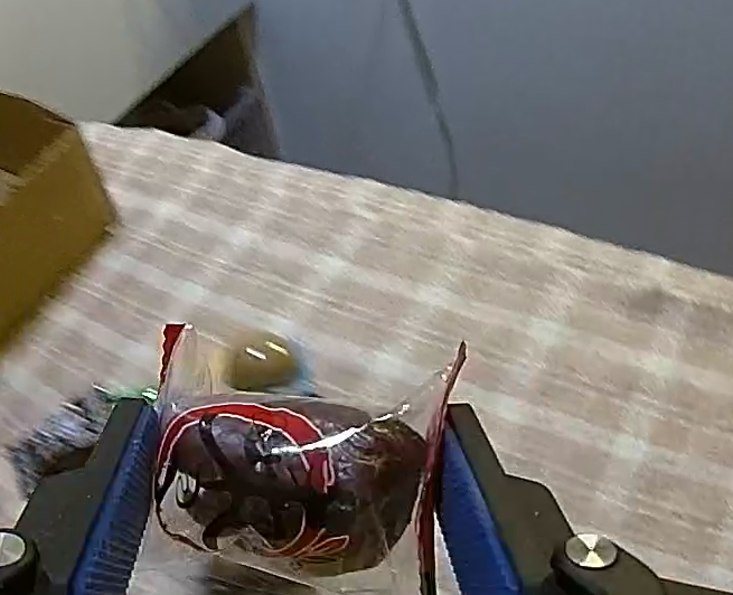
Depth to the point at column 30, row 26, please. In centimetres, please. roughly 51.5 cm
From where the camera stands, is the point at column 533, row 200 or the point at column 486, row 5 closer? the point at column 486, row 5
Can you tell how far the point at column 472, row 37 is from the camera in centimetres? roughly 68.0 cm
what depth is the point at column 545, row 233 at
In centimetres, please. roughly 30.2 cm
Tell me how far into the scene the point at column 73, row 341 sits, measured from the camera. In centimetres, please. roughly 29.2 cm
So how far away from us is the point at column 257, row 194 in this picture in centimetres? roughly 34.2 cm
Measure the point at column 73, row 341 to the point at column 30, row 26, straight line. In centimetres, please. roughly 37.5 cm
